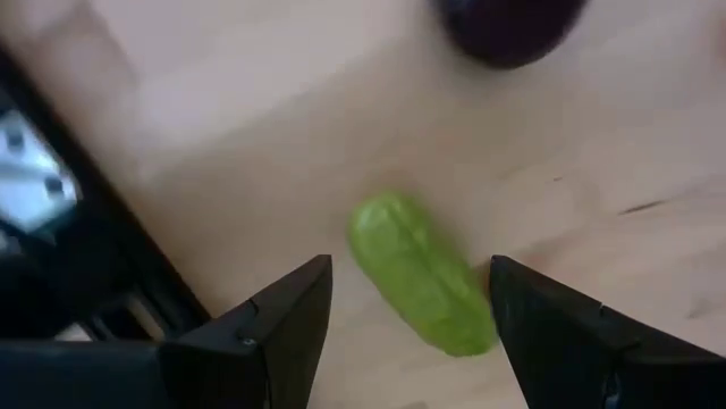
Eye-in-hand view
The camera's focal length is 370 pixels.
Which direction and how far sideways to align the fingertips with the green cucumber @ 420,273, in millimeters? 18 mm to the right
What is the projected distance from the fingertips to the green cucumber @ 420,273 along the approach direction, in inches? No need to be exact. 3 in
